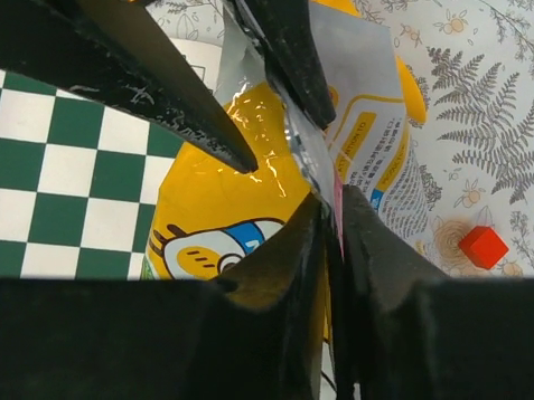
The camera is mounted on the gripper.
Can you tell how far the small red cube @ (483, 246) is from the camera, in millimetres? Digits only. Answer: 388
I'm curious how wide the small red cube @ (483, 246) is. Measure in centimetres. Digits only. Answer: 3.1
